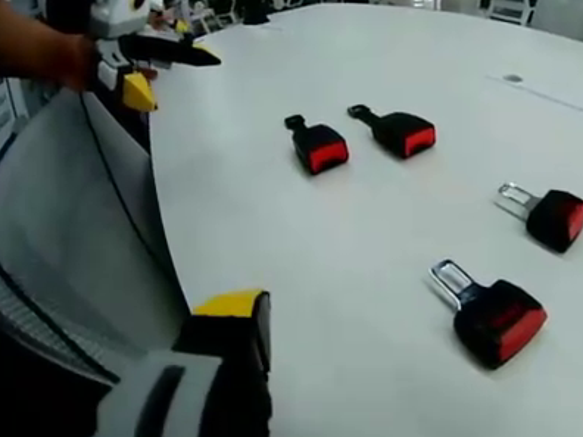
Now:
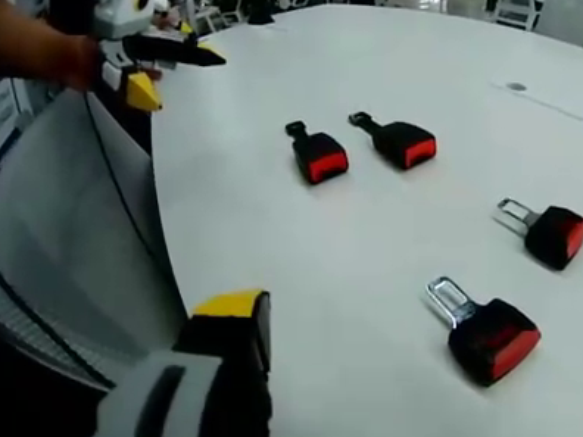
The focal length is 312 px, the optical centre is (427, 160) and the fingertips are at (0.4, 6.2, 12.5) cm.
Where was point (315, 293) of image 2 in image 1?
[317, 283]
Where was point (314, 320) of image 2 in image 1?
[316, 310]
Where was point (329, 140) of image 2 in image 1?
[328, 131]
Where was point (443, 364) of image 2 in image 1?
[449, 347]
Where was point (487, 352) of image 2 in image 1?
[494, 332]
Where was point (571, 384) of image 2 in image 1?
[576, 369]
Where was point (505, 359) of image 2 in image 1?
[512, 340]
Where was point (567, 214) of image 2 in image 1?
[567, 196]
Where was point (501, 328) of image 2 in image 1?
[506, 310]
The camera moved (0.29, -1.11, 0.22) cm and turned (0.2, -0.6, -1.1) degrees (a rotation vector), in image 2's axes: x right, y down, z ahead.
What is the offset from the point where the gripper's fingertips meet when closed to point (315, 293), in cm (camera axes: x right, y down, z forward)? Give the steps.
Same point in image 1: (317, 283)
Lens distortion: too large to triangulate
Depth ≈ 21.6 cm
Right of the camera ≈ -8.7 cm
Down from the camera ≈ 10.3 cm
From the fingertips = (right, down, depth) - fingertips = (-8.7, 10.3, 21.6) - (0.4, 6.2, 12.5) = (-9.1, 4.1, 9.1) cm
Is that point where the fingertips would close? no
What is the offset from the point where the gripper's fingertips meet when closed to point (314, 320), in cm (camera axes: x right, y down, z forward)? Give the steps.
Same point in image 1: (316, 310)
Lens distortion: too large to triangulate
Depth ≈ 19.7 cm
Right of the camera ≈ -8.3 cm
Down from the camera ≈ 11.7 cm
From the fingertips = (right, down, depth) - fingertips = (-8.3, 11.7, 19.7) - (0.4, 6.2, 12.5) = (-8.7, 5.5, 7.2) cm
Is that point where the fingertips would close? no
